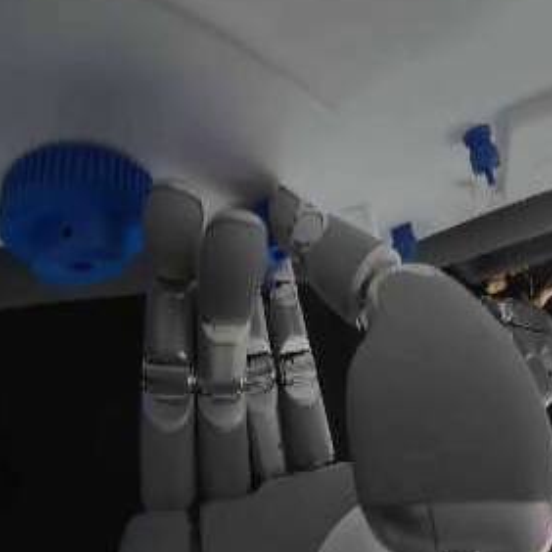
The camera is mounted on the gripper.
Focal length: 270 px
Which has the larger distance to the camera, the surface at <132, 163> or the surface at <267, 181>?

surface at <267, 181>

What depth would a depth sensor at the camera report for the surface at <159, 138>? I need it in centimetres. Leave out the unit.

8.1

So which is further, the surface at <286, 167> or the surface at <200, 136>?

surface at <286, 167>

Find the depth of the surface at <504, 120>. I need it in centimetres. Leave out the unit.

8.1

